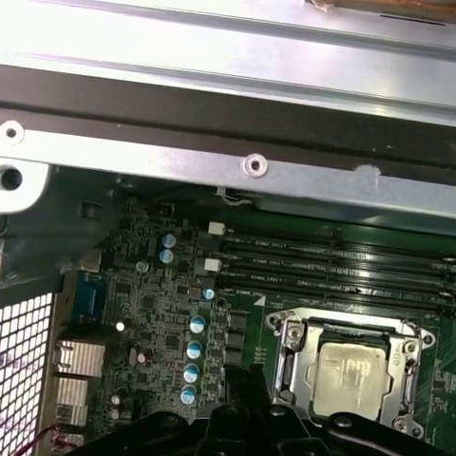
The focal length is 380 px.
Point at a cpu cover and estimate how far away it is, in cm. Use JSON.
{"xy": [409, 379], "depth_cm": 21.9}
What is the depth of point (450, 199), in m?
0.076
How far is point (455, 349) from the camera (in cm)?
22.6
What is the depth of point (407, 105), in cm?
25.3
